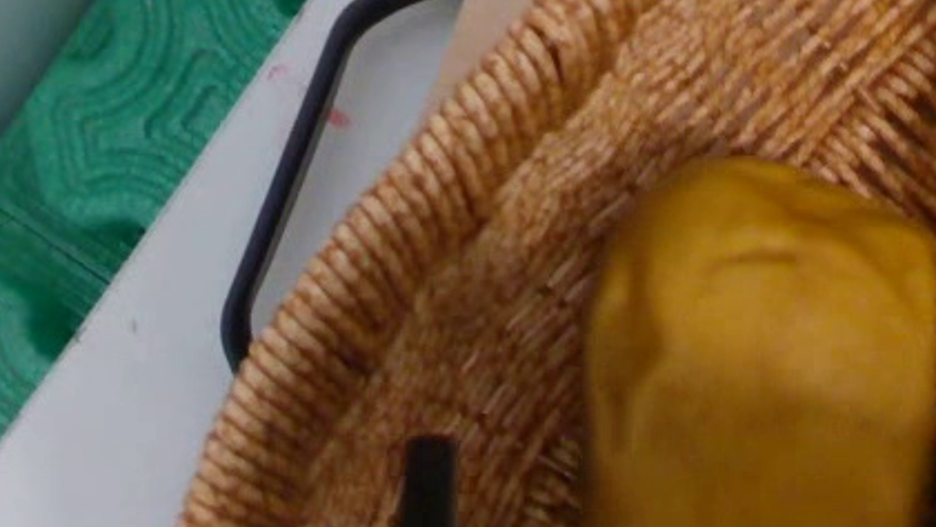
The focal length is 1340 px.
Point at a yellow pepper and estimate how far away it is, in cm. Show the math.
Location: (759, 434)
Edges: (587, 418), (935, 439)
Span in pixels = sqrt((935 - 587)^2 + (439 - 418)^2) = 349 px
Real span: about 4.8 cm
Distance = focal length * real span / span in pixels = 1340 * 4.8 / 349 = 18.4 cm
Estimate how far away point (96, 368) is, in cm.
29.7
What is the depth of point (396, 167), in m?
0.186
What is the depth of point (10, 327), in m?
0.502
